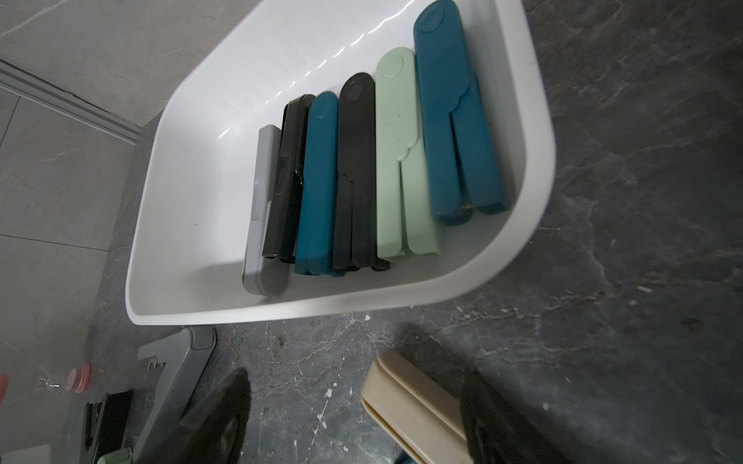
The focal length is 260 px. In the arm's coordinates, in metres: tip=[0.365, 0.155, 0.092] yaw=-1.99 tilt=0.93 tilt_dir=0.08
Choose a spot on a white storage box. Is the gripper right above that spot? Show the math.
White storage box: at (298, 47)
Where the gripper would land: (429, 358)
Gap right in the picture ~ -0.093 m
Gap up in the picture ~ 0.252 m
Picture right, in the arm's axes = (cos(yaw), sin(yaw)) = (cos(-1.99), sin(-1.99)) = (-0.407, -0.913)
Picture up, in the arm's axes = (-sin(yaw), cos(yaw)) = (0.913, -0.407)
Move = gap right * picture right + gap up * picture up = -0.093 * (-0.407, -0.913) + 0.252 * (0.913, -0.407) = (0.268, -0.018) m
Goal = tip + move = (0.365, 0.155) + (0.268, -0.018) = (0.633, 0.137) m
Length of the move = sqrt(0.268**2 + (-0.018)**2) = 0.269 m
Lined up (within 0.02 m)? 0.269 >= 0.02, so no
